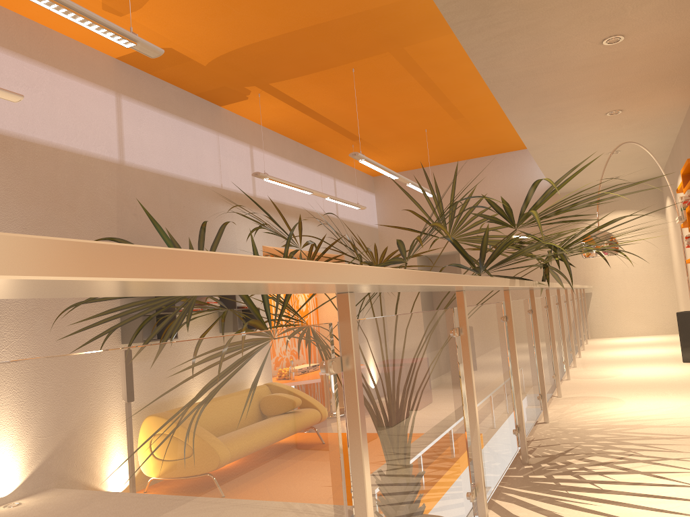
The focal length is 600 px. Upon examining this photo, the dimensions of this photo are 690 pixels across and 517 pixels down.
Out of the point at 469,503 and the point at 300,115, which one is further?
the point at 300,115

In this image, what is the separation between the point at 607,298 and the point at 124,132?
26.9 feet

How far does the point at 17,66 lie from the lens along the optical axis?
487 cm

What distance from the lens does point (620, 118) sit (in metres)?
6.27

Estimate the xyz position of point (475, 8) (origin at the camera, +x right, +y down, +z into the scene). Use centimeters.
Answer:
(80, -153, 364)

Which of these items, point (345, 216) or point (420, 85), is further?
point (345, 216)

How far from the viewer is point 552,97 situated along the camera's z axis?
544 cm

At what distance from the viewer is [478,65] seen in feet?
14.9

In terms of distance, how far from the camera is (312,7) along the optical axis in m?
5.24

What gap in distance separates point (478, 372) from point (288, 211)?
6.59 meters

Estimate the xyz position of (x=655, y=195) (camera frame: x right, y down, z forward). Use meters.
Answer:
(5.21, -1.05, 10.01)

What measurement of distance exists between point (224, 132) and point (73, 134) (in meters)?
2.39

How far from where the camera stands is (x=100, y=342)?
5313mm

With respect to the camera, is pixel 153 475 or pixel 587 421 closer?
pixel 153 475

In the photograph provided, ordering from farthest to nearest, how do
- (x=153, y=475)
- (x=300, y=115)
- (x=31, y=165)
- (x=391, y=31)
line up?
(x=300, y=115) → (x=391, y=31) → (x=31, y=165) → (x=153, y=475)

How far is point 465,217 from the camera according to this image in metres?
3.88

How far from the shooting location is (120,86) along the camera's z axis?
591 centimetres

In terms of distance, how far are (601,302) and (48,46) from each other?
29.6ft

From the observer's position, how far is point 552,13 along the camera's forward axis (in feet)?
12.5

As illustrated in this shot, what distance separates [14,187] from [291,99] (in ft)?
11.8

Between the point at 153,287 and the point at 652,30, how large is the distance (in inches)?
181

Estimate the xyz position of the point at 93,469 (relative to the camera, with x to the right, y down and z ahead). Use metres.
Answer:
(-0.27, 0.23, 0.64)

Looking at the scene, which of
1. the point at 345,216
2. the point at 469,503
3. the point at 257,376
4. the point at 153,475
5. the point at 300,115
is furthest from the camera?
the point at 345,216
